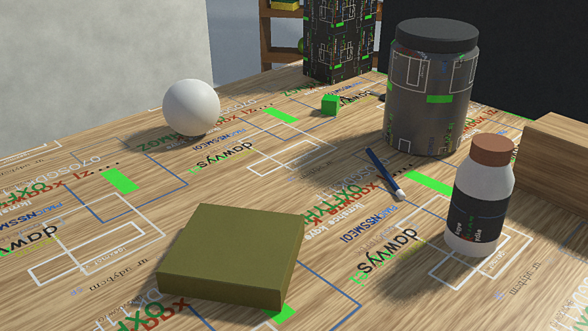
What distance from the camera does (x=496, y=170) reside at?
360 mm

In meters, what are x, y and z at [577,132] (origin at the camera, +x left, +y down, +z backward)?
(-0.256, -0.029, -0.440)

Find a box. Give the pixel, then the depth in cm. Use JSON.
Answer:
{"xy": [233, 257], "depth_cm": 36.5}

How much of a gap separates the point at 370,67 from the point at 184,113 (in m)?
0.341

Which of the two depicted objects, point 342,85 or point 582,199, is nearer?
point 582,199

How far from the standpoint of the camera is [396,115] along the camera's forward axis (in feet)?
1.717

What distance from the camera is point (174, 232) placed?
1.390 ft

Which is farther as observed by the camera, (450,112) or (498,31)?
(498,31)

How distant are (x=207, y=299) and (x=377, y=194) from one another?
19.8 cm

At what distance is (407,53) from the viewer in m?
0.486

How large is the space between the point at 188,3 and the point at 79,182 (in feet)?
2.079

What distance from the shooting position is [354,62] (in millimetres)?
727

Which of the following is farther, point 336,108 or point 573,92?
point 573,92

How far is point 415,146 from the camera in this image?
1.719ft

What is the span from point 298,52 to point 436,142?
1733mm

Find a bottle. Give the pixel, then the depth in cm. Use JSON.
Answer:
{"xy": [480, 196], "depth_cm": 36.7}

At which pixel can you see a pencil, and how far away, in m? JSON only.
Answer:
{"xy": [385, 174], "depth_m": 0.493}

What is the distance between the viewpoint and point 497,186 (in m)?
0.361

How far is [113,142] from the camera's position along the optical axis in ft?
1.852

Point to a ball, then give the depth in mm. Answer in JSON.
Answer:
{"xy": [191, 107], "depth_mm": 536}

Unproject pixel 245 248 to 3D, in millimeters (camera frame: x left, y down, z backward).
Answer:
(37, 63, -373)
